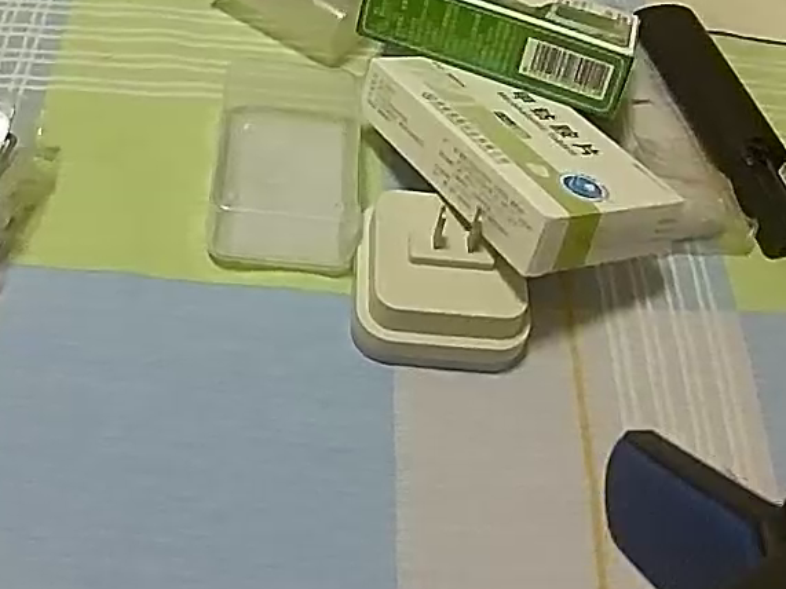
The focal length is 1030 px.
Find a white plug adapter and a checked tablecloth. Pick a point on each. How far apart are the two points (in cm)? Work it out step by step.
White plug adapter: pixel (445, 284), depth ≈ 35.3 cm
Checked tablecloth: pixel (160, 387), depth ≈ 35.3 cm
Offset in the image plane ≈ 10.6 cm
Depth offset = 35.3 - 35.3 = 0.0 cm
Straight-line distance = √(offset in the image plane² + depth offset²) = √(10.6² + 0.0²) = 10.6 cm
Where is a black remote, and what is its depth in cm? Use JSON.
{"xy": [728, 124], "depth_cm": 43.9}
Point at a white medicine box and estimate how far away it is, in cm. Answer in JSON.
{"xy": [515, 157], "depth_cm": 36.0}
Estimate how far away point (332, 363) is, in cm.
36.3
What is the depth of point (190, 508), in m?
0.325
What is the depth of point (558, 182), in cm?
34.8
